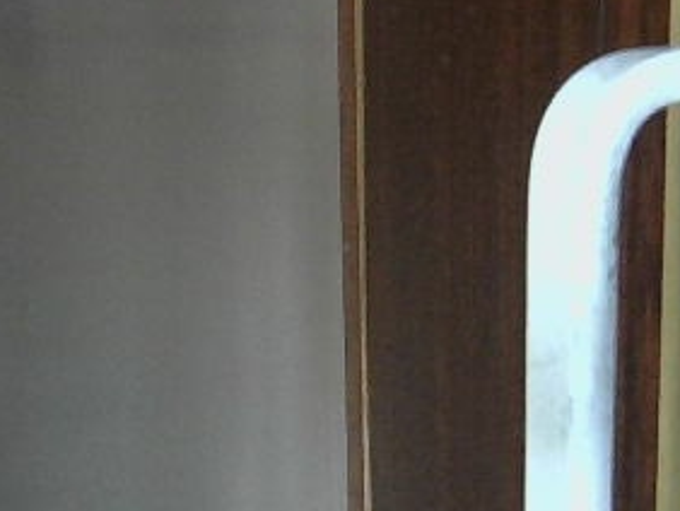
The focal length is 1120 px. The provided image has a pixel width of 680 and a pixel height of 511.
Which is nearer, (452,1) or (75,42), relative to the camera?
(452,1)

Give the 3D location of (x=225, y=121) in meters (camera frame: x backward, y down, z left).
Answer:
(-0.297, -0.036, 0.031)

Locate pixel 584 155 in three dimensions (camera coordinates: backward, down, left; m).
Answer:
(-0.156, -0.014, -0.034)

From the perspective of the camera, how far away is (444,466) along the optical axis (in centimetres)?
27.7

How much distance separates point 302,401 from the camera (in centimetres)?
31.9

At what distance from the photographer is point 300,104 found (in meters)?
0.305

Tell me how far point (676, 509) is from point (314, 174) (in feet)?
0.499

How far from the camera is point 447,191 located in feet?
0.857

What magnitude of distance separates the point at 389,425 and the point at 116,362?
0.075 meters

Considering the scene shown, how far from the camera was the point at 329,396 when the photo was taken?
0.323 m

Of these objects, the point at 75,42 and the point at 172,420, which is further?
the point at 172,420

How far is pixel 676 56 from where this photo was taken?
159mm

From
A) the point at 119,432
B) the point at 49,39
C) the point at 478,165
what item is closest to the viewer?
the point at 478,165

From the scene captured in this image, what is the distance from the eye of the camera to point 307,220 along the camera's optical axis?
12.25 inches

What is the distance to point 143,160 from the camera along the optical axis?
0.290 meters

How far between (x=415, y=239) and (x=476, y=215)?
0.030 m

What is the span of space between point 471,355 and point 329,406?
0.076 metres

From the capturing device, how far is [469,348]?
0.259m

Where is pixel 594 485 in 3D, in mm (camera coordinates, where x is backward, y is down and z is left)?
(-165, 33, -37)

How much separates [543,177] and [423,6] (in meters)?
0.112

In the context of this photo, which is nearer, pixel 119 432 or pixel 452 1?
pixel 452 1

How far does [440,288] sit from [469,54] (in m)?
0.057

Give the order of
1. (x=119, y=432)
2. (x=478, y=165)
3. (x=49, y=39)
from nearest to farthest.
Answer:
(x=478, y=165) → (x=49, y=39) → (x=119, y=432)
